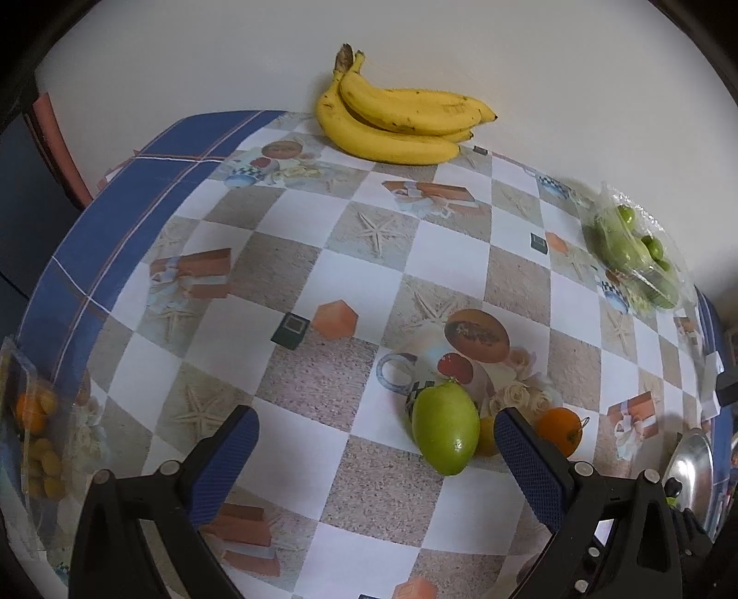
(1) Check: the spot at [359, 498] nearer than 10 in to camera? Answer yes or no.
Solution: yes
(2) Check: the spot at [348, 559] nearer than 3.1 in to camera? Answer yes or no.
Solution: no
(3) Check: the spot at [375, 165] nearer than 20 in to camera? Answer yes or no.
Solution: yes
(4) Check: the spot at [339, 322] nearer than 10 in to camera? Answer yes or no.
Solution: yes
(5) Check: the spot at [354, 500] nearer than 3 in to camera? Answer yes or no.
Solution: no
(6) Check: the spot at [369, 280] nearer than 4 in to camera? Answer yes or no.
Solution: no
